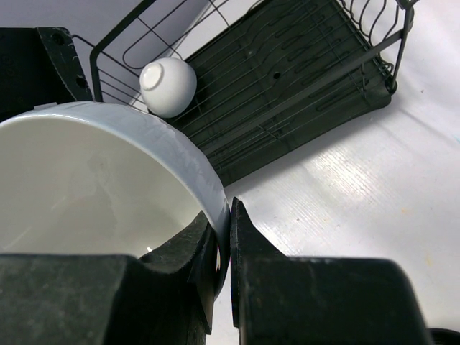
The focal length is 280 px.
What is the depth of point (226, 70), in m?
0.57
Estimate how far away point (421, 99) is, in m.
0.42
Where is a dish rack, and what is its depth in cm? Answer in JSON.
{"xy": [288, 70], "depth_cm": 50.5}
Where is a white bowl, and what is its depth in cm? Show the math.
Position in the image: (168, 78)
Edge pixels: (143, 99), (194, 73)
Apparent size = √((194 - 143)² + (99 - 73)²) = 57 px
Real size ≈ 11.0 cm
Distance from the camera = focal length × real size / apparent size = 280 × 11.0 / 57 = 54.0 cm
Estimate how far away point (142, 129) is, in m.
0.10
